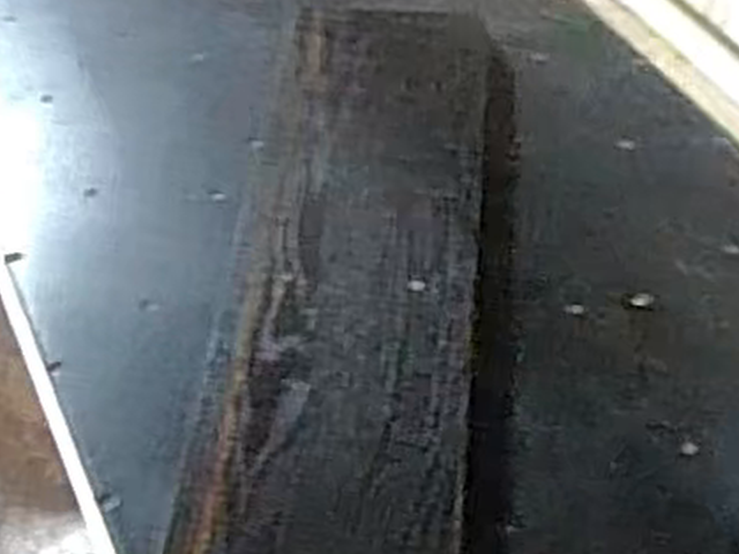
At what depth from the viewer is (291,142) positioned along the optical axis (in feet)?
3.042

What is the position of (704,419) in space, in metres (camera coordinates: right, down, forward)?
(0.223, 0.095, 0.775)

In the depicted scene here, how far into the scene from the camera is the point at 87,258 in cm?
90.0

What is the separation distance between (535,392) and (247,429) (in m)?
0.193

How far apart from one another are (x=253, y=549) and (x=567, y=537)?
0.193 m

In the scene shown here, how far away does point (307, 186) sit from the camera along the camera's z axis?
2.898ft

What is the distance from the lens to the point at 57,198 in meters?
0.950

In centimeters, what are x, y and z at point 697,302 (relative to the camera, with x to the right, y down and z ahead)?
(23.6, 1.9, 84.4)

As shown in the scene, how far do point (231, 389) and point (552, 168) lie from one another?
0.336m

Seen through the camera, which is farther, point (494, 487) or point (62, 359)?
point (62, 359)

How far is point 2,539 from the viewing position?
171.9 cm

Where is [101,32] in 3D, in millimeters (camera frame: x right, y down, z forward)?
(-254, -231, 1110)

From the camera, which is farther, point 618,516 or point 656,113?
point 656,113

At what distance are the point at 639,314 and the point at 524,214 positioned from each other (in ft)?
0.381

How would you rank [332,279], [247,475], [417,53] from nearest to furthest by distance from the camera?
[247,475]
[332,279]
[417,53]

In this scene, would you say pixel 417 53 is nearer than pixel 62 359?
No

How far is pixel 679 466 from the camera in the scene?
29.52 inches

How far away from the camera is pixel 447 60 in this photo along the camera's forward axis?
971mm

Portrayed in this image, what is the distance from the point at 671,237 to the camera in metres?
0.885

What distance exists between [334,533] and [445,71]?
437 millimetres

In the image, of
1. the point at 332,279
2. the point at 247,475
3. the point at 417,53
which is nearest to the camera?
the point at 247,475

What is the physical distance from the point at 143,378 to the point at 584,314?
311 mm

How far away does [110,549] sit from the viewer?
0.710m
